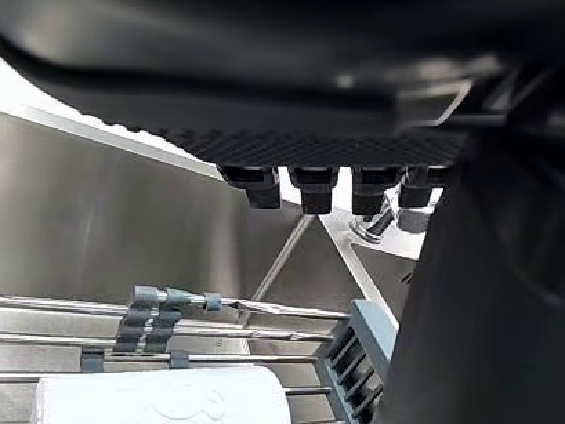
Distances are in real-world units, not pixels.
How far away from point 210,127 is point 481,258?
43 millimetres

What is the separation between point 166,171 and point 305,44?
1.254 ft

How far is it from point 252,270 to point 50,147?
0.775 feet

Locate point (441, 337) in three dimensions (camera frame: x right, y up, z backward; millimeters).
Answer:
(23, -18, -56)

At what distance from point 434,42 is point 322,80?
0.013 meters

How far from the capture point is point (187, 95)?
5.7 centimetres

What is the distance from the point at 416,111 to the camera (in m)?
0.053

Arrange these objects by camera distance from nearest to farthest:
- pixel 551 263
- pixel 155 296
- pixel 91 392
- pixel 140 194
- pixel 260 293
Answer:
pixel 551 263 < pixel 91 392 < pixel 155 296 < pixel 140 194 < pixel 260 293

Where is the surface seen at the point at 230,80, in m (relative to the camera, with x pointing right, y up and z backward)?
(-0.006, 0.015, -0.053)

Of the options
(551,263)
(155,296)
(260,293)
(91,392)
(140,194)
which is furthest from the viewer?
(260,293)

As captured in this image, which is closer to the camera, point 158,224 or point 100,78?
point 100,78

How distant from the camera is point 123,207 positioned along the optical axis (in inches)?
16.04

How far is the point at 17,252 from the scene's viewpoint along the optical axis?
0.381 metres

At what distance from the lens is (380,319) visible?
13.92 inches

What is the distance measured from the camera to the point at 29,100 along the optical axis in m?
0.357

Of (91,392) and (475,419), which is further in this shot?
(91,392)

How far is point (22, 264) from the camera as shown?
0.385m

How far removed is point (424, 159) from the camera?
6.9cm

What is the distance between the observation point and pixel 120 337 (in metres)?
0.287

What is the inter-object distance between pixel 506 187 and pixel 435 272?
0.67 inches

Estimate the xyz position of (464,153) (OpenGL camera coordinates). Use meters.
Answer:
(0.026, 0.008, -0.058)

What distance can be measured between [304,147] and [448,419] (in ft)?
0.157
